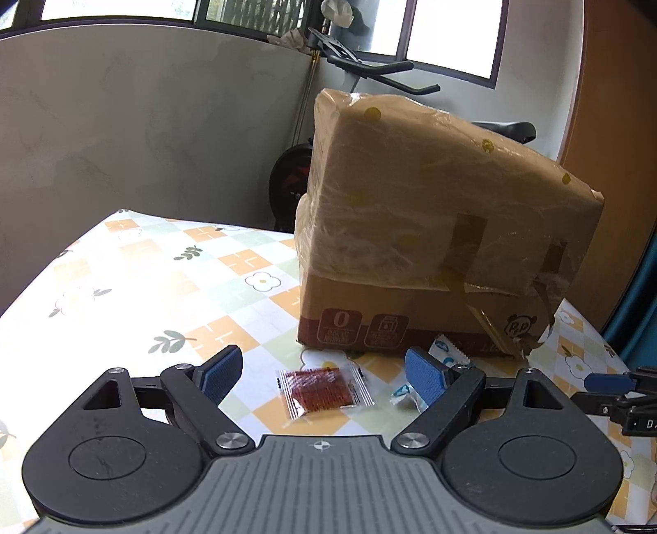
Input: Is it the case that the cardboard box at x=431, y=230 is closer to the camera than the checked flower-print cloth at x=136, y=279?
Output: yep
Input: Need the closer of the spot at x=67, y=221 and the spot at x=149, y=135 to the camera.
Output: spot at x=67, y=221
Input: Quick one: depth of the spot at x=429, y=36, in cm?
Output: 109.9
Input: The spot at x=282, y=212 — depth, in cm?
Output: 141.3
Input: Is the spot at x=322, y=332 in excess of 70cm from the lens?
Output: nope
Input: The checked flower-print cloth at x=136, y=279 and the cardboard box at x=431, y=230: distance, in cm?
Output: 33.1
